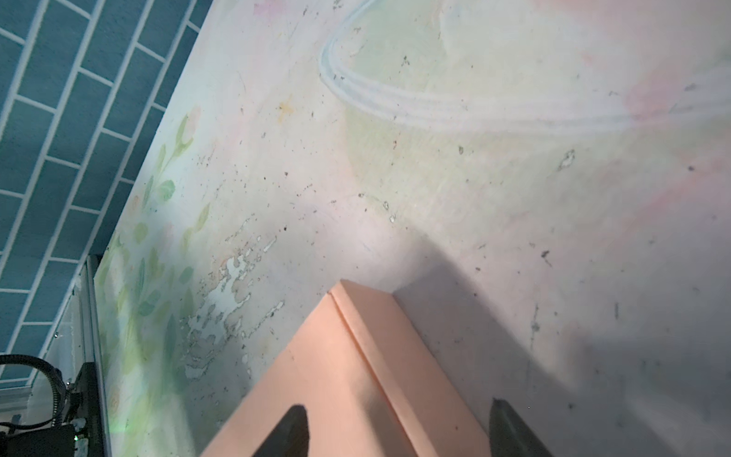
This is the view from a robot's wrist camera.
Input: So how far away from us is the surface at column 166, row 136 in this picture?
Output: approx. 44.5 cm
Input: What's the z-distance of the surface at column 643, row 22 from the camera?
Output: approx. 11.4 cm
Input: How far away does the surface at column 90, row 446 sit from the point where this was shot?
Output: approx. 35.3 cm
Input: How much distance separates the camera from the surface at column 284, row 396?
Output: approx. 13.1 cm
